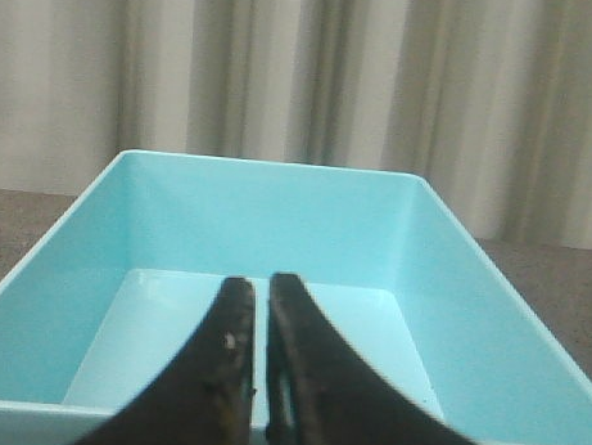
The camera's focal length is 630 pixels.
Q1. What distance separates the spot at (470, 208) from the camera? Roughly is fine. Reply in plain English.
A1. Maybe 69 cm.

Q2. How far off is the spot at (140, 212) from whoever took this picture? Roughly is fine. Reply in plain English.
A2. Maybe 50 cm.

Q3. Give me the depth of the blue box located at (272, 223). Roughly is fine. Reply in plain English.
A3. The depth is 51 cm.

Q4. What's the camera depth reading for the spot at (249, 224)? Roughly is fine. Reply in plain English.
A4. Somewhere near 51 cm.

